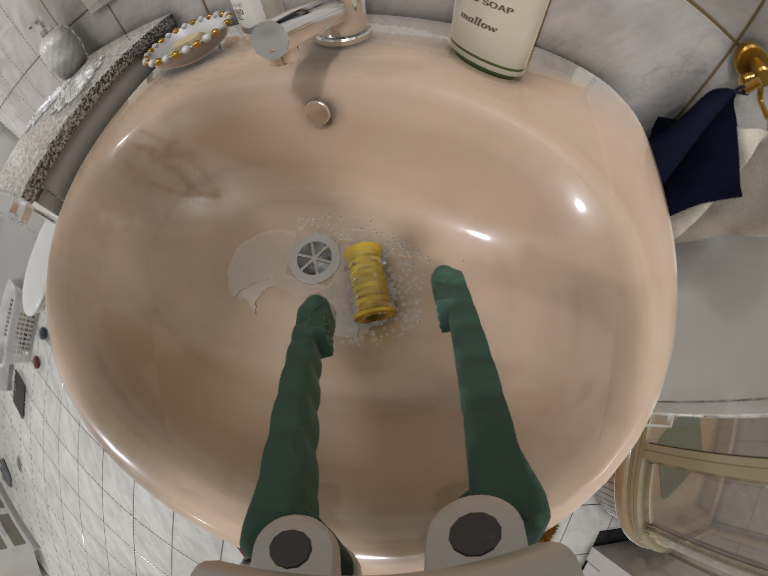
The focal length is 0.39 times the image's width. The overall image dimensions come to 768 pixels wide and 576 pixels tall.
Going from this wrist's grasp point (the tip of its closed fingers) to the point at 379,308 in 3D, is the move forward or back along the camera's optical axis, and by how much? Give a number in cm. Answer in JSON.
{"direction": "forward", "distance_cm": 5.8}

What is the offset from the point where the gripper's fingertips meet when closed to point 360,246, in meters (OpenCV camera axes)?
(-0.019, -0.043, 0.077)

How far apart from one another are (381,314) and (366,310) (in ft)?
0.086

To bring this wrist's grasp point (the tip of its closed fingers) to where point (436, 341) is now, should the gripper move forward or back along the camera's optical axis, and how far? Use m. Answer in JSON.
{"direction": "forward", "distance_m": 0.069}

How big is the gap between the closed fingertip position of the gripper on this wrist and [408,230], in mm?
126

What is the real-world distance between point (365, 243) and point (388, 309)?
0.061 metres

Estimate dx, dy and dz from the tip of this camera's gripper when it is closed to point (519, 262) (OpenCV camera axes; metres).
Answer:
(0.114, -0.029, 0.055)

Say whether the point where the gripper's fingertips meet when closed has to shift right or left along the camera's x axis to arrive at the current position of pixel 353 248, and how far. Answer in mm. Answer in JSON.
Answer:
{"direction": "left", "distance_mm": 25}

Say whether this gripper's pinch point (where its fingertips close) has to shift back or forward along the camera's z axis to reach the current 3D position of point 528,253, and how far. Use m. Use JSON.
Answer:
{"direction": "forward", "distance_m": 0.047}

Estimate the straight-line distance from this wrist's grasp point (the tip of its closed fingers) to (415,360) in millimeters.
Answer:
87

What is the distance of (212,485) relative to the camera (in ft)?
0.384

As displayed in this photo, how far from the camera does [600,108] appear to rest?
0.586ft

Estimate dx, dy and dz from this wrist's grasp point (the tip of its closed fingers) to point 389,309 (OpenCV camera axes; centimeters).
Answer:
(0.6, 1.0, 6.2)

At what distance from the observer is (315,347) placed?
5.09 inches

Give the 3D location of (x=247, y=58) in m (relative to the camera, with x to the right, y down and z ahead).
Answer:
(-0.133, -0.224, 0.206)

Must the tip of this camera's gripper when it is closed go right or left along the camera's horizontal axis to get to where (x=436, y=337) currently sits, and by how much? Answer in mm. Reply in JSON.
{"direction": "right", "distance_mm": 45}

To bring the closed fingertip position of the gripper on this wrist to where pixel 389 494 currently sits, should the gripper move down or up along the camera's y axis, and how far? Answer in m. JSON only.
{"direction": "down", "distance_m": 0.108}

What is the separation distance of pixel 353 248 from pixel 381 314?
6.2cm

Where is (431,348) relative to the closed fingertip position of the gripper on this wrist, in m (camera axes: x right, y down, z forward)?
(0.041, 0.043, 0.067)

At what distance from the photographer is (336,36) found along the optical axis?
0.629 ft
